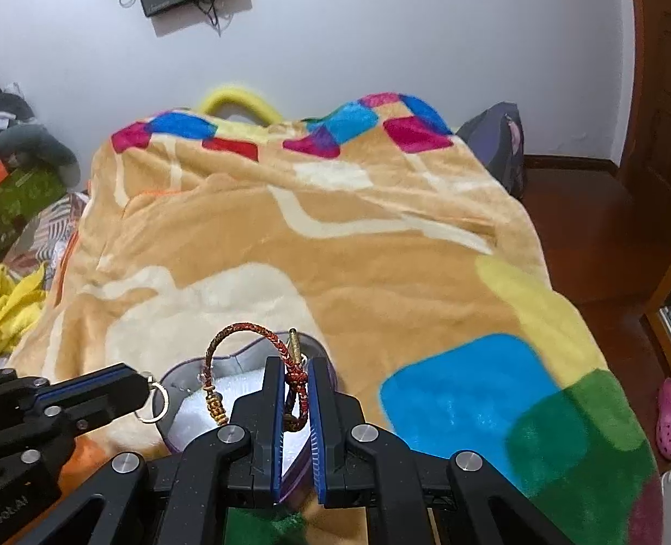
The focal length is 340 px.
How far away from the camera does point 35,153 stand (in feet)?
3.478

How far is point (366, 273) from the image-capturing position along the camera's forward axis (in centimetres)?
25.5

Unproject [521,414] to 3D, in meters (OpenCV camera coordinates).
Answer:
(0.106, 0.076, 0.155)

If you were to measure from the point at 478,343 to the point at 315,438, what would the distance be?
14.8cm

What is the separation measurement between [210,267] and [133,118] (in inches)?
55.97

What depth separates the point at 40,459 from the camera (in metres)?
0.058

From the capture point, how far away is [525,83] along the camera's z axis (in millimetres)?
1196

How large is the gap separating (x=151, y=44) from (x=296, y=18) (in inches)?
23.93

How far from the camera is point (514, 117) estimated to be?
1092 mm

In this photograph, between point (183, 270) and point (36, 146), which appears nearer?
point (183, 270)

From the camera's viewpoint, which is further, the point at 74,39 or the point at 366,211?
the point at 74,39

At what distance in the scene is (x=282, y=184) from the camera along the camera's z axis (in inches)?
18.94

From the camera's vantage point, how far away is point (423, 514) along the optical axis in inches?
2.05

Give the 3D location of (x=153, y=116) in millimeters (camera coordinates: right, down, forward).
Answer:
(-387, -351, 605)

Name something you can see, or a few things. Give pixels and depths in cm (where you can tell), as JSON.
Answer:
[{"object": "tin", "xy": [191, 416], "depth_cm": 15.7}, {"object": "small gold ring earring", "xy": [153, 403]}]

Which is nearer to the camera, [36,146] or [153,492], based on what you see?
[153,492]

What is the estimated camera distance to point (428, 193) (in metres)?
0.480

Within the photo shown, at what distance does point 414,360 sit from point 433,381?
0.018m
